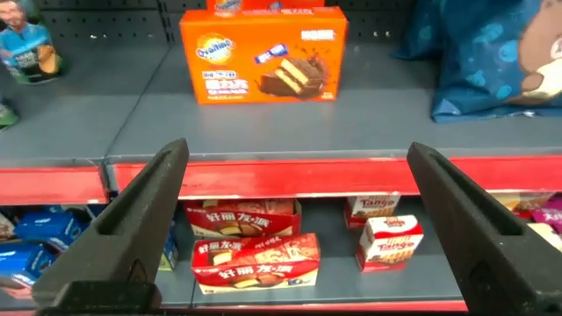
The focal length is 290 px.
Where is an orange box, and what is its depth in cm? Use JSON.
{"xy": [264, 53], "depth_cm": 32.9}
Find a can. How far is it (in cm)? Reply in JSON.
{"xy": [30, 57], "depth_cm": 39.2}
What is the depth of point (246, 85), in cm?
35.3
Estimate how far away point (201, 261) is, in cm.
54.2
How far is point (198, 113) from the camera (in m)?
0.355
